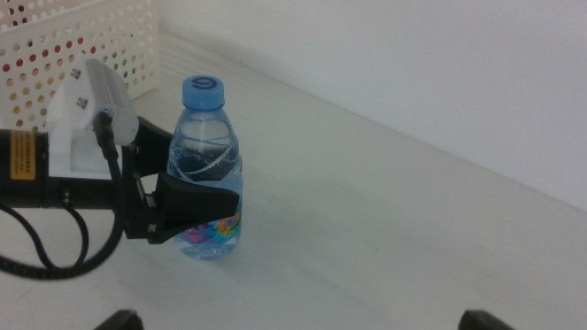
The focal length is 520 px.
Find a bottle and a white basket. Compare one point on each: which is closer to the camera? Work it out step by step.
Bottle: pixel (205, 160), depth ≈ 39.4 cm
White basket: pixel (14, 39), depth ≈ 49.4 cm
Comparison: 39.4 < 49.4
Answer: bottle
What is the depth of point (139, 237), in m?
0.37
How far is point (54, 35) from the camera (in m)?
0.53
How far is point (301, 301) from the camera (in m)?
0.44
